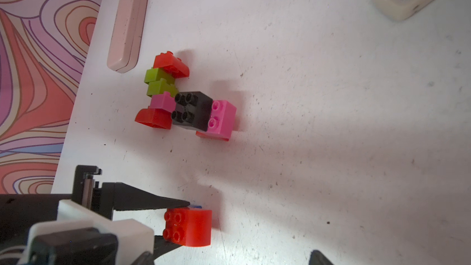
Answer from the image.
Question: What would a ruler say the curved red brick at pixel (x=190, y=228) is, lengthwise?
[A] 0.050 m [B] 0.106 m
Answer: [A] 0.050 m

Question: Estimate depth: the curved red brick at pixel (x=190, y=228).
[A] 0.185 m [B] 0.363 m
Answer: [A] 0.185 m

